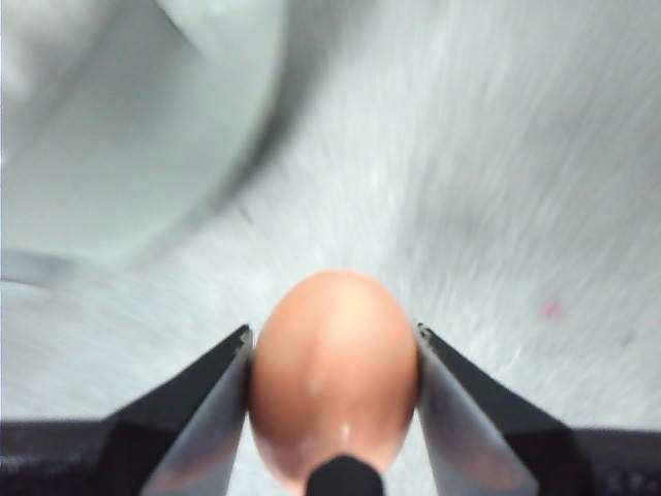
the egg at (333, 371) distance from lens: 4 inches.
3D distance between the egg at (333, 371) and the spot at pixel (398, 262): 5 inches.
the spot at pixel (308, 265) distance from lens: 9 inches.
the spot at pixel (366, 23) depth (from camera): 9 inches.
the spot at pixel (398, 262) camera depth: 9 inches.
